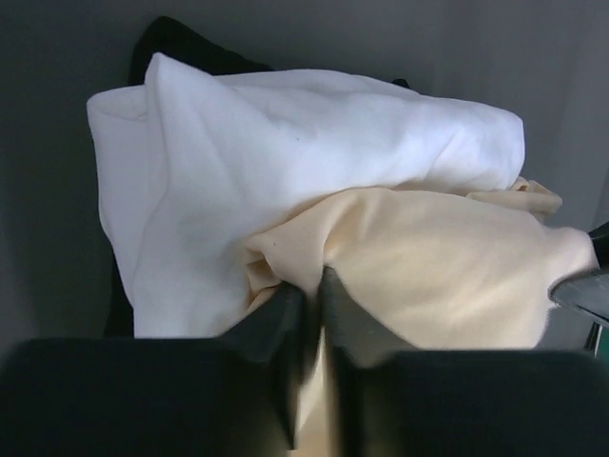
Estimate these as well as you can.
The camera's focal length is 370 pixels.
How far away does the white shirt at (286,143) sit from the point where this was shot, in cm? Answer in JSON.
=> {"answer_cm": 12.5}
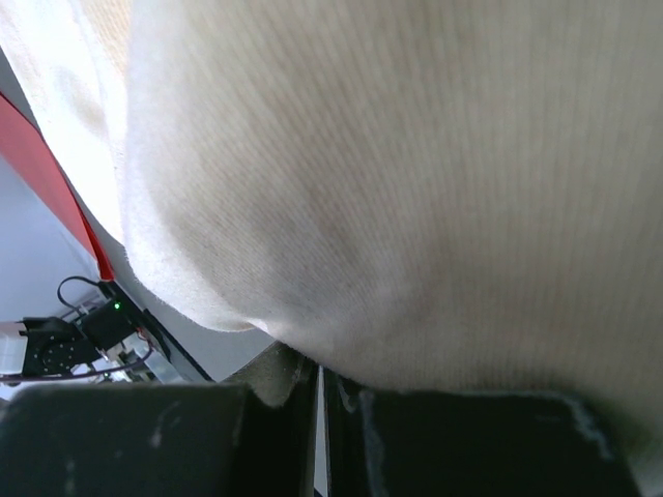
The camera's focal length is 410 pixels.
How far away does pixel (34,432) sit from the point where this was shot, in cm? Answer in JSON.
=> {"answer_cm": 3.1}
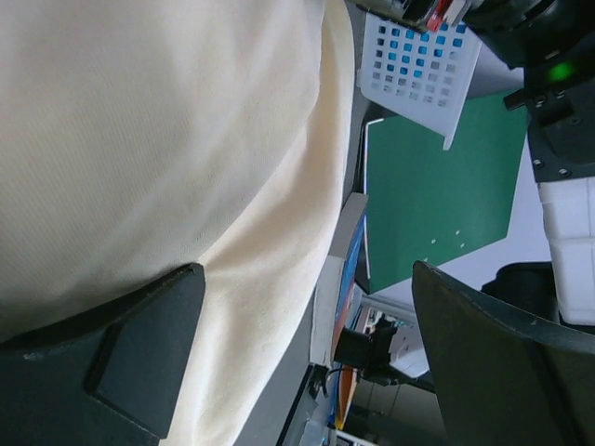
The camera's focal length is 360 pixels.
How far away does the basket at (419,70) sit from the point where this was shot, in cm? Answer in JSON.
=> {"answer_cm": 33.4}
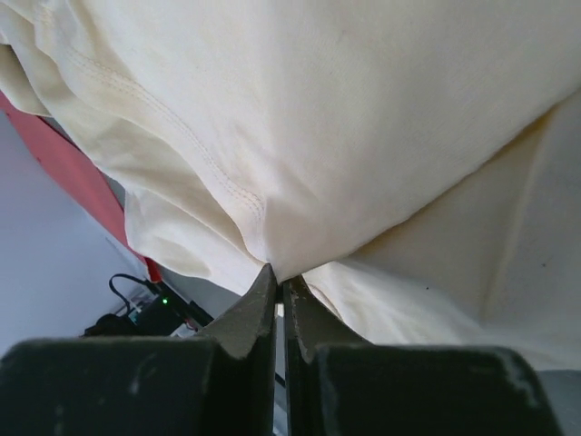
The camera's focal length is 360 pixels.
How far away does pixel (4,233) sit from the point where this was shot, in cm? Answer in JSON.
=> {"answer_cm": 64.9}
